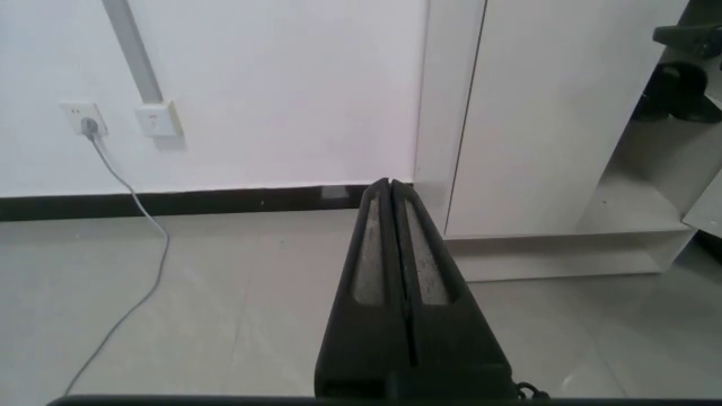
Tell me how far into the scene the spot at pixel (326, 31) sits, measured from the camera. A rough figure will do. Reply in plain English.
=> Seen from the camera, the spot at pixel (326, 31) lies at a depth of 58 centimeters.
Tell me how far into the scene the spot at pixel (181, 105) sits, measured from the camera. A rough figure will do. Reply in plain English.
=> Seen from the camera, the spot at pixel (181, 105) lies at a depth of 64 centimeters.
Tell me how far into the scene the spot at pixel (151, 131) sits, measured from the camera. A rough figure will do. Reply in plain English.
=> Seen from the camera, the spot at pixel (151, 131) lies at a depth of 64 centimeters.
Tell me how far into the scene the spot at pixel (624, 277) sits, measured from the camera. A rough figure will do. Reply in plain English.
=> Seen from the camera, the spot at pixel (624, 277) lies at a depth of 66 centimeters.
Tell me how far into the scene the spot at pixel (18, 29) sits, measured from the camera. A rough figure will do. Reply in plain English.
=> Seen from the camera, the spot at pixel (18, 29) lies at a depth of 56 centimeters.
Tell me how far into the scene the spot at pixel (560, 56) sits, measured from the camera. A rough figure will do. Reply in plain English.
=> Seen from the camera, the spot at pixel (560, 56) lies at a depth of 40 centimeters.
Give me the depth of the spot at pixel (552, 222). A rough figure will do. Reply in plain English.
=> The depth of the spot at pixel (552, 222) is 55 centimeters.
